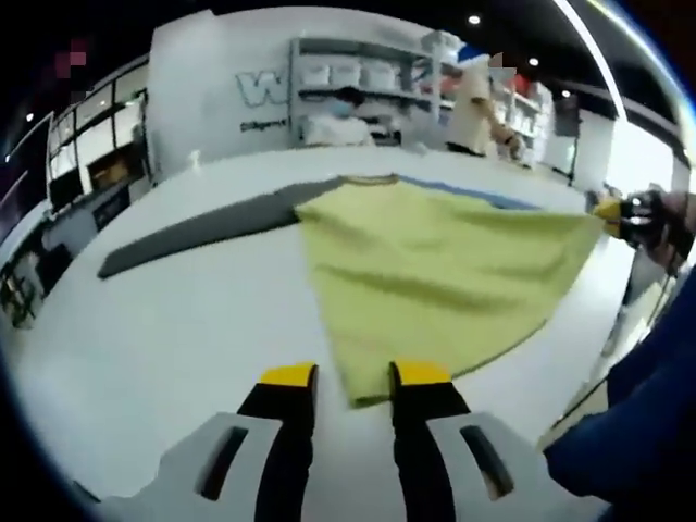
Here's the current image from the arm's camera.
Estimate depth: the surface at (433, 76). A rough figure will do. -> That's 73 in.
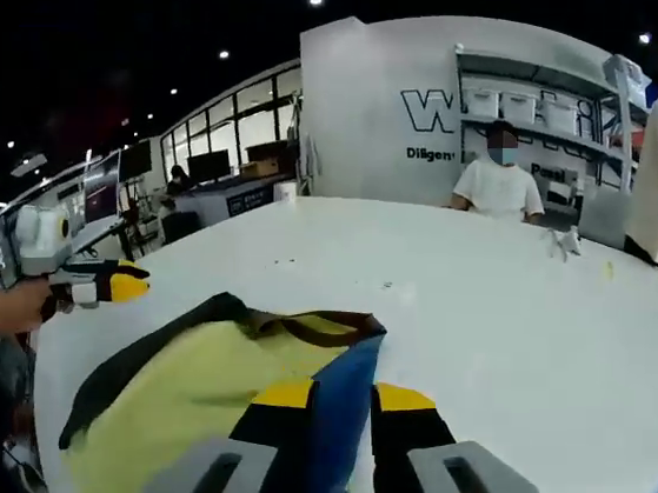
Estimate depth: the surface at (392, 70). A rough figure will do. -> That's 82 in.
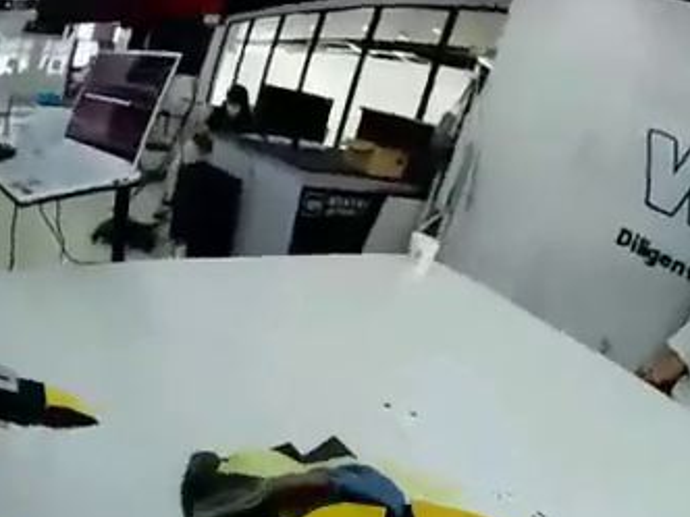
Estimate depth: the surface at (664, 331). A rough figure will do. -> That's 79 in.
